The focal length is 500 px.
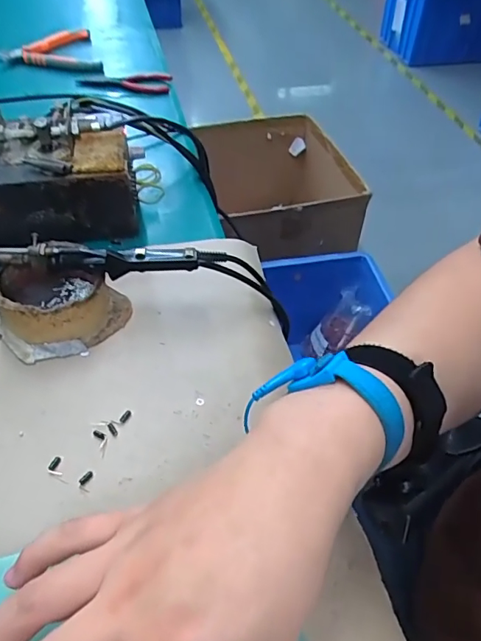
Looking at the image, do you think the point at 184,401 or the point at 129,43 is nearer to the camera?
the point at 184,401

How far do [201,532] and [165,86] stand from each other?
2.141 feet

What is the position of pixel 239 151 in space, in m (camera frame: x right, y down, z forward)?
(-0.003, -0.504, 1.524)

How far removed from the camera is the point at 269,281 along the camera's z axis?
46.83 inches

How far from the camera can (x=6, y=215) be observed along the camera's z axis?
17.69 inches

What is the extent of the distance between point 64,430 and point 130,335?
0.311 ft

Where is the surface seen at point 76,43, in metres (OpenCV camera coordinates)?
(-0.260, -0.439, 0.826)

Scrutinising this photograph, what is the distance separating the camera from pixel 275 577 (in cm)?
20.1

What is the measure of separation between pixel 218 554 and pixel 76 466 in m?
0.16

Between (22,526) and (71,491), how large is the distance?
3.2 cm

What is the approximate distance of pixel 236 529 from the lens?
0.21 meters

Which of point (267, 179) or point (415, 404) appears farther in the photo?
point (267, 179)

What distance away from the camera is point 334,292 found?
4.047 ft

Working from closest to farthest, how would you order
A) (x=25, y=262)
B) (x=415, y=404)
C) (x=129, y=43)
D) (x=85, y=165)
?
(x=415, y=404) → (x=25, y=262) → (x=85, y=165) → (x=129, y=43)

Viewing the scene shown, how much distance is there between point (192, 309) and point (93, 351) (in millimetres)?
86

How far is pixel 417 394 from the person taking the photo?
10.48 inches

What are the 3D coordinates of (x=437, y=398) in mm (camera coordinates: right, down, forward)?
(110, 44, 275)

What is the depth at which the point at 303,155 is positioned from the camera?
155.7 cm

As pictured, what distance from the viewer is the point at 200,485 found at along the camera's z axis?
22.9cm

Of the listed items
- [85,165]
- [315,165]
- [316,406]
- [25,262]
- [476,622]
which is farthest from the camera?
[315,165]

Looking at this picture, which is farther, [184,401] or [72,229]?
[72,229]

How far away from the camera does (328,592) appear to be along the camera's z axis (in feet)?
0.91

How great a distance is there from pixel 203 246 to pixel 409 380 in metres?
0.28
